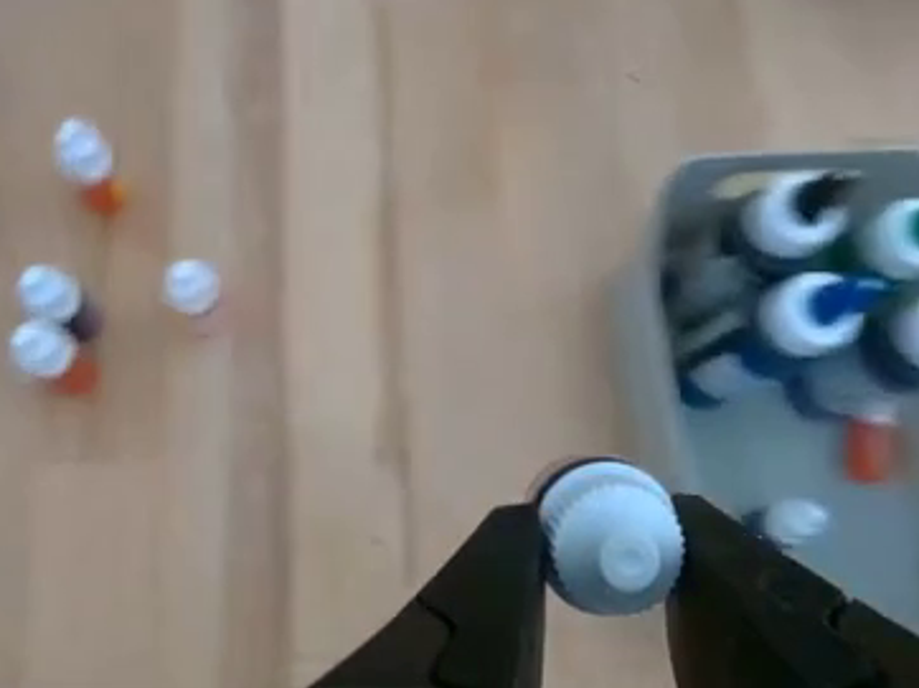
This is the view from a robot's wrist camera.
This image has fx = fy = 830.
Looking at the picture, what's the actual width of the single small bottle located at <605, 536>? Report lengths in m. Around 0.015 m.
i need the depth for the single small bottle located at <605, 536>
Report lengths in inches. Around 3.5 in.
